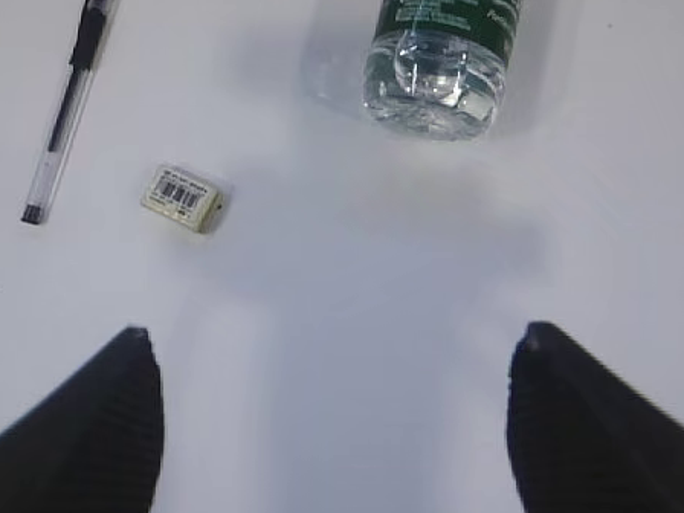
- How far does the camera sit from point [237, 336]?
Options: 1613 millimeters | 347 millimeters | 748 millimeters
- 347 millimeters
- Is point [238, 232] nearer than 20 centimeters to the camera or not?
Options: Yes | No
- No
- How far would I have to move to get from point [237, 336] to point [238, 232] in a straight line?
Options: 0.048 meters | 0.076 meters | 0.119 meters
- 0.048 meters
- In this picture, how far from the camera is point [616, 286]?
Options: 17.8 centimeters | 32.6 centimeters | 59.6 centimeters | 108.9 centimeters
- 32.6 centimeters
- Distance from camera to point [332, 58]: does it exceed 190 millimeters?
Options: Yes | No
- Yes
